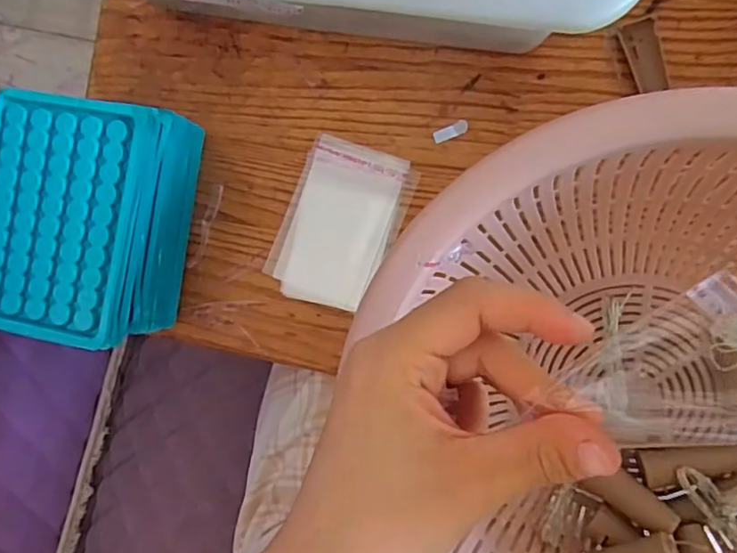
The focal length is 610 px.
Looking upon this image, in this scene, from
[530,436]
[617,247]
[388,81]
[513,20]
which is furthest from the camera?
[388,81]

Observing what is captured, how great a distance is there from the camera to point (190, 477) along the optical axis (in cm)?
49.3

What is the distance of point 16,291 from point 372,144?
0.734 feet

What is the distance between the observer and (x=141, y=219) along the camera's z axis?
1.117 feet

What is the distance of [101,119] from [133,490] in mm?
317

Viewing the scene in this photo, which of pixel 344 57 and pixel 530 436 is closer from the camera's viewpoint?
pixel 530 436

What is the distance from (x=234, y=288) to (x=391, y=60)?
0.581 ft

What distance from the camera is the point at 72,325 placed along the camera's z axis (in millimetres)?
329

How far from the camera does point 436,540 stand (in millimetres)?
189

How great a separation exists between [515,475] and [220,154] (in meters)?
0.291

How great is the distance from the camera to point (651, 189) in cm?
30.4

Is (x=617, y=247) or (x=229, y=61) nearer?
(x=617, y=247)

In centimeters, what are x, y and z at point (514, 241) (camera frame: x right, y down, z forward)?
(7.7, -1.9, 32.4)

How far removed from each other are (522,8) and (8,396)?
39.0 cm

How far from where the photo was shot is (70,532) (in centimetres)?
50.8

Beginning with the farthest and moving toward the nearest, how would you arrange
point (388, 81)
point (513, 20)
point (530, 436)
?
1. point (388, 81)
2. point (513, 20)
3. point (530, 436)

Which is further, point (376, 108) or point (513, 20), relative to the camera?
point (376, 108)

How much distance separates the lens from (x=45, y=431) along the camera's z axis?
1.471 ft

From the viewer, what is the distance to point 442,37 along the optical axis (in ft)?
1.218

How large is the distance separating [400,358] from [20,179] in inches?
10.31

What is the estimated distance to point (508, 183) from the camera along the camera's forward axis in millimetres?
258

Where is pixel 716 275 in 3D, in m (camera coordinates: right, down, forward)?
(0.186, -0.001, 0.329)

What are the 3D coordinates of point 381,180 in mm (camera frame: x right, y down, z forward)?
(8, -60, 377)
